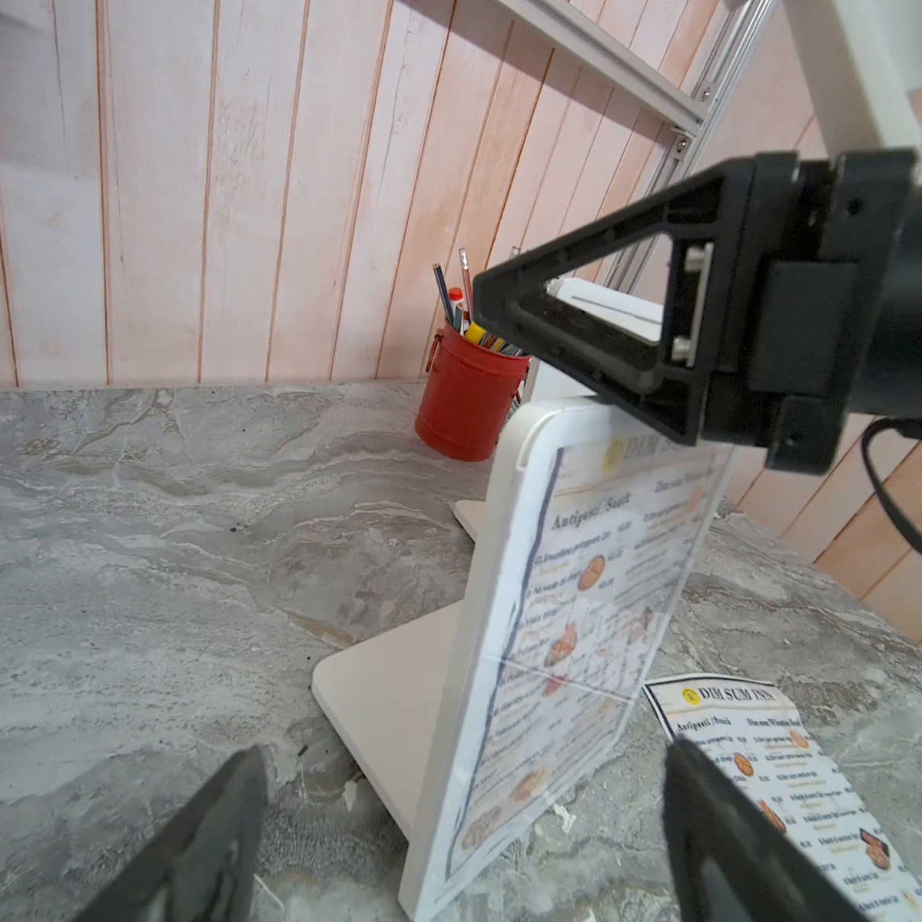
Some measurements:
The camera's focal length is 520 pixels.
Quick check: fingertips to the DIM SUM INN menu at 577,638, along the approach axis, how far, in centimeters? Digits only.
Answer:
9.3
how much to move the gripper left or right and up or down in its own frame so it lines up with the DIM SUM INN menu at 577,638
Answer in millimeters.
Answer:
right by 45 and down by 60
